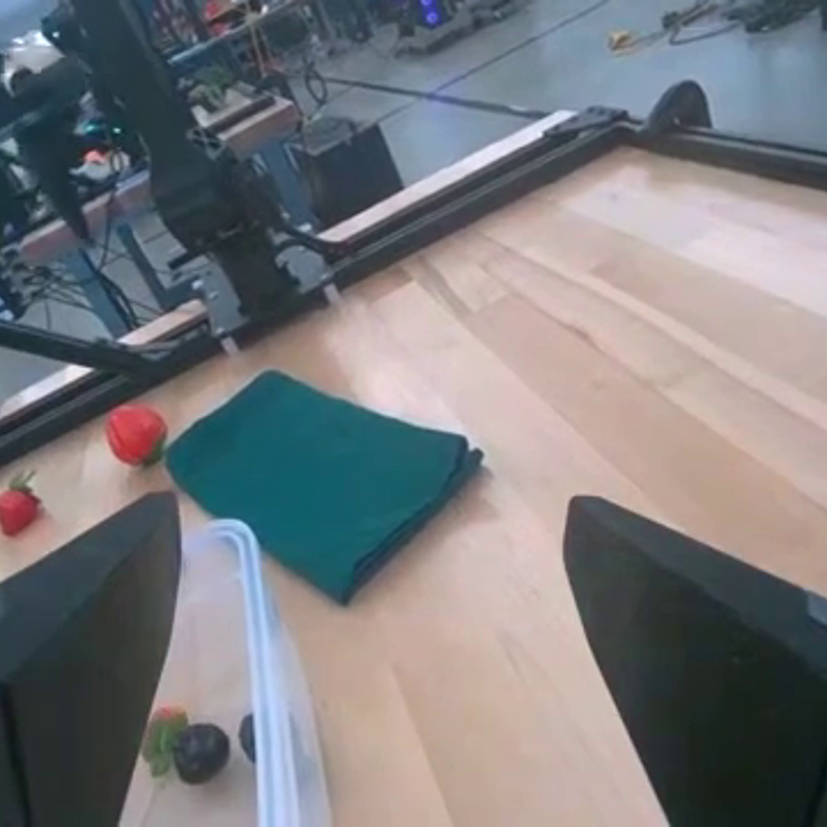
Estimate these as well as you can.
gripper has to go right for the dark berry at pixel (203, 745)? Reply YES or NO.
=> NO
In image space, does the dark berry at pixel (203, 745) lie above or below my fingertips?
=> The dark berry at pixel (203, 745) appears below the fingertips in the picture.
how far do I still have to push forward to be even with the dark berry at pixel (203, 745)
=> The along-axis distance from the fingertips to the dark berry at pixel (203, 745) works out to 14.4 cm.
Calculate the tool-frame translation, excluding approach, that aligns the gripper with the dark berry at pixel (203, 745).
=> The in-plane displacement from the gripper axis to the dark berry at pixel (203, 745) amounts to 5.8 cm left and 18.5 cm down.
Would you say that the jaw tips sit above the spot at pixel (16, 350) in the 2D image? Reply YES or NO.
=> NO.
